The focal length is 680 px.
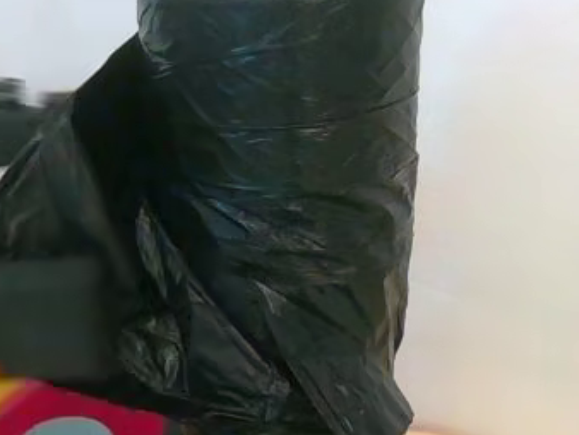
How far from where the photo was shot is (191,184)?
9.9cm

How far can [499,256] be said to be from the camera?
295mm

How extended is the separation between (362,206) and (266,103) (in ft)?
0.073

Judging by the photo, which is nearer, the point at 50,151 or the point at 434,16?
the point at 50,151

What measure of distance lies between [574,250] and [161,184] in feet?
0.733

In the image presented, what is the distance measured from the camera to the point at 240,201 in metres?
0.099

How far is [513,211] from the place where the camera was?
0.936ft

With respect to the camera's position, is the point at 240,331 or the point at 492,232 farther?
the point at 492,232

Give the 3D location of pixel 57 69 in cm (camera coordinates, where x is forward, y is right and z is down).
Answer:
(36.4, -12.6, -8.0)

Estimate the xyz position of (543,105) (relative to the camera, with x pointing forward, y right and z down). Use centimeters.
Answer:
(26.5, 9.6, -4.2)

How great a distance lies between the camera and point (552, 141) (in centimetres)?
26.8

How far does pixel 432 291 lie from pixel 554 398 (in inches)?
2.86

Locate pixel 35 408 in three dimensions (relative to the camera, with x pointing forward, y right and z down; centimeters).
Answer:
(35.0, -13.8, 10.3)

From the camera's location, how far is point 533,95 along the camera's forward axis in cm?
26.5

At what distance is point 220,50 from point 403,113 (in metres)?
0.029

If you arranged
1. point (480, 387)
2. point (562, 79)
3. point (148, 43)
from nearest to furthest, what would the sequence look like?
point (148, 43) → point (562, 79) → point (480, 387)

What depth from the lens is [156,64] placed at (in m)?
0.094

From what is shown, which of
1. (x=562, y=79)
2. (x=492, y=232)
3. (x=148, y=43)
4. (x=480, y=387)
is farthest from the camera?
(x=480, y=387)

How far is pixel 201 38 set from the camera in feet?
0.294

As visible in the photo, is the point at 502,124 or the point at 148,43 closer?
the point at 148,43

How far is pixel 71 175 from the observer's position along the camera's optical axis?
0.099m

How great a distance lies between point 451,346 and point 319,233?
23.9cm

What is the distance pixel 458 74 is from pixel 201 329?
0.200 metres
